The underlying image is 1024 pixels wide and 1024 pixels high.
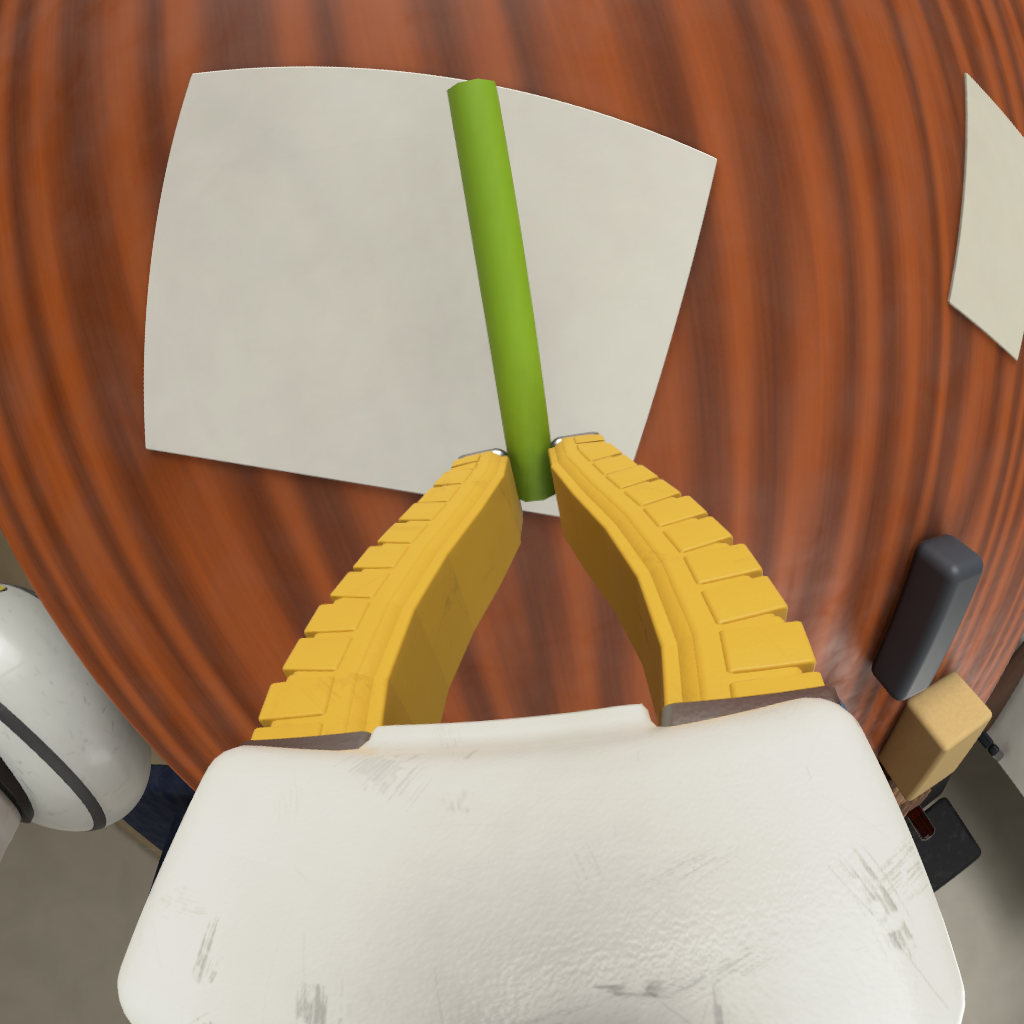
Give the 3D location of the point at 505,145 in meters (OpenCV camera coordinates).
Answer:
(-0.002, -0.109, 0.116)

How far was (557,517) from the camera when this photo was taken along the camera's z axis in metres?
0.254

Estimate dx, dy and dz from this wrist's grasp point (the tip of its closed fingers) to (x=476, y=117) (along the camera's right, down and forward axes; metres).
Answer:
(-0.018, -0.105, -0.059)

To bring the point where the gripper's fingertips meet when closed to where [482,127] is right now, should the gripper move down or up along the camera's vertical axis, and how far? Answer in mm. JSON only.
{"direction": "up", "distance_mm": 102}

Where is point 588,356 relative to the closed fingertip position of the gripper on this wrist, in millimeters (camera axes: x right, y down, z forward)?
(27, -62, 47)

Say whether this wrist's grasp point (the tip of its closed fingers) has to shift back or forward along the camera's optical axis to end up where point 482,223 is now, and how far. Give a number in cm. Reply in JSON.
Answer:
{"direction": "back", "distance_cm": 4.3}

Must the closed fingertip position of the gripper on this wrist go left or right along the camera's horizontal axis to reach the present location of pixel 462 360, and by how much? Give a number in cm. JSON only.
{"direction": "left", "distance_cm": 3.0}

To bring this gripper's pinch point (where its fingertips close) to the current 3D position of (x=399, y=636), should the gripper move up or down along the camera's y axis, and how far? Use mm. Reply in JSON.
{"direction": "down", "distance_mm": 34}

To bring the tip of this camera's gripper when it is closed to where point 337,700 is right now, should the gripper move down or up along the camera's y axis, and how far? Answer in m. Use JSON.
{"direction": "down", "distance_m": 0.042}

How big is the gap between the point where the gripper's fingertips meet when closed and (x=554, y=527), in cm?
9.2

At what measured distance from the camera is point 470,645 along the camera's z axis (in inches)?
11.34

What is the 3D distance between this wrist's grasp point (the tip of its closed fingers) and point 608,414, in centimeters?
8.1

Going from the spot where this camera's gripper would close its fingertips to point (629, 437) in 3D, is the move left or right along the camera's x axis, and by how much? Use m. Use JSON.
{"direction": "right", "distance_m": 0.050}

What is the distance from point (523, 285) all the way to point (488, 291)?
0.035 ft

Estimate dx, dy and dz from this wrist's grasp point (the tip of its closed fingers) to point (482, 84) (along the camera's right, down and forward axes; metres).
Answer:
(-0.017, -0.116, -0.064)

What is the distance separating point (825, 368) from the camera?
0.229m

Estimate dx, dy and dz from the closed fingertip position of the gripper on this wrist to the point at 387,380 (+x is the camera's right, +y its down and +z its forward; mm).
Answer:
(-65, -50, 43)

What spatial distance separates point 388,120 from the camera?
0.515 feet

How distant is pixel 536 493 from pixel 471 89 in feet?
0.439
